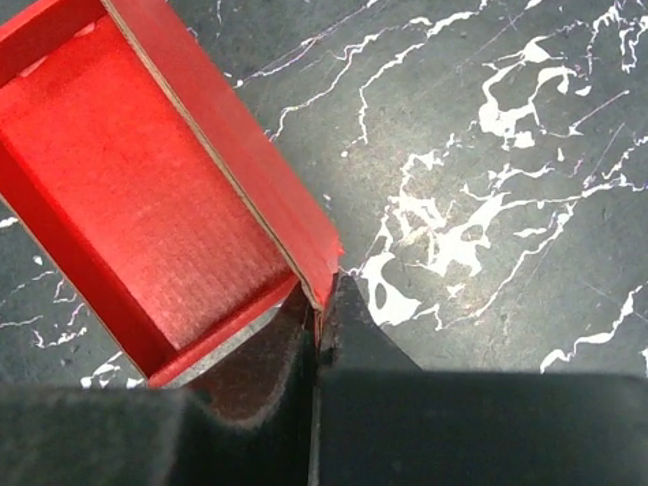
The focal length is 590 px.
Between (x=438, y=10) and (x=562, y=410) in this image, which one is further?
(x=438, y=10)

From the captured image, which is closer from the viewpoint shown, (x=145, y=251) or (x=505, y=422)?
(x=505, y=422)

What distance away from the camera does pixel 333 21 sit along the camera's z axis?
0.222 metres

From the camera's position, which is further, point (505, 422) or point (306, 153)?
point (306, 153)

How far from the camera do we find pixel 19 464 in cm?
3.2

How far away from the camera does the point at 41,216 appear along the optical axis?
0.715ft

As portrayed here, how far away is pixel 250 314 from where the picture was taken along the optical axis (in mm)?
213

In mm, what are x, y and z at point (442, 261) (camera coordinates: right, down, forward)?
(46, 7, 227)

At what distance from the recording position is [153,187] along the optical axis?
0.737 ft

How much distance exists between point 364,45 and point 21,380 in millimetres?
182

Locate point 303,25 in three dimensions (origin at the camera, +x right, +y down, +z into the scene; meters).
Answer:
(-0.008, -0.083, 0.222)

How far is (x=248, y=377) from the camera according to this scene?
8.2 centimetres

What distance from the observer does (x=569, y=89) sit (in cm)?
22.3

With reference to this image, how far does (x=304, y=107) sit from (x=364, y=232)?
0.053 metres

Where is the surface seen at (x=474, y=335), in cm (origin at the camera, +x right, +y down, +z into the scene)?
(5.9, 3.6, 22.9)

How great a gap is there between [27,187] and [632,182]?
229 mm

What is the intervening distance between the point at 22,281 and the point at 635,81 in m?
0.248

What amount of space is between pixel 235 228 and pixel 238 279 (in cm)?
1.9

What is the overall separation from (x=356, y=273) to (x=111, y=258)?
9.2cm

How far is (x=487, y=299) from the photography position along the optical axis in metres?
0.228

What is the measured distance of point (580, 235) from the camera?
0.742 ft
